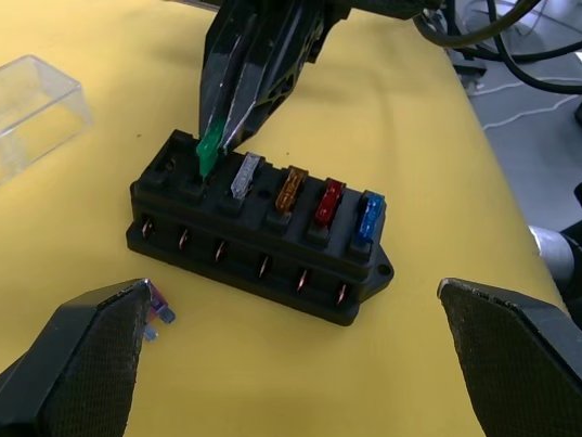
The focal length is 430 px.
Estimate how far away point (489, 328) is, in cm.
8.3
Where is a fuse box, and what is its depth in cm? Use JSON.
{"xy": [284, 235], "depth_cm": 15.6}
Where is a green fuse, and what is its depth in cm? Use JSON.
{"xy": [207, 149], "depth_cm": 15.6}
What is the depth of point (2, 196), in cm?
18.4
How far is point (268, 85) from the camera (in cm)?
15.3
